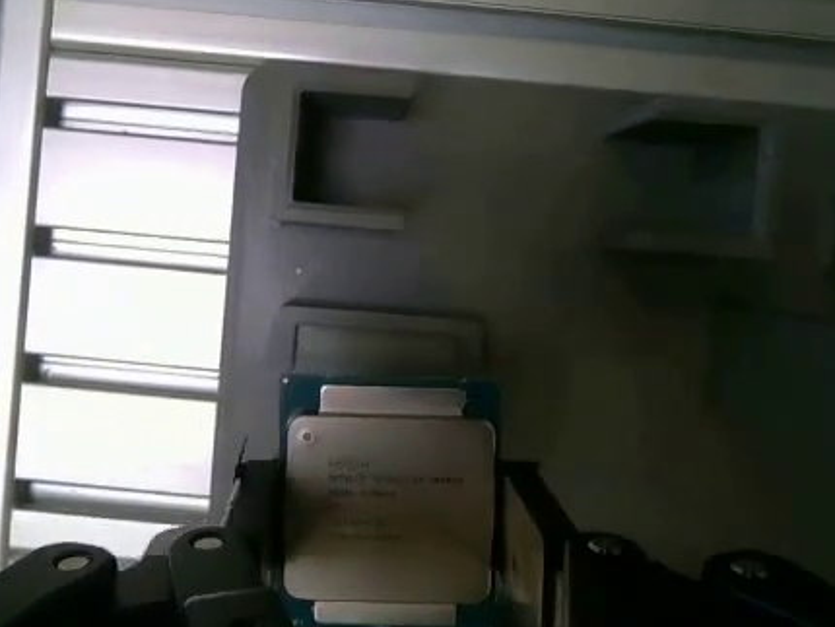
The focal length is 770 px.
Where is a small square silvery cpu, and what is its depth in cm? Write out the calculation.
Position in the image: (389, 478)
Endpoints: (284, 503), (494, 506)
Apparent span = sqrt((494 - 284)^2 + (506 - 503)^2) = 210 px
True span ≈ 4.2 cm
Distance = focal length * true span / apparent span = 770 * 4.2 / 210 = 15.4 cm
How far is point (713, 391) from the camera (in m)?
0.23
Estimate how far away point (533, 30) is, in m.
0.23
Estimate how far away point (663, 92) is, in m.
0.23
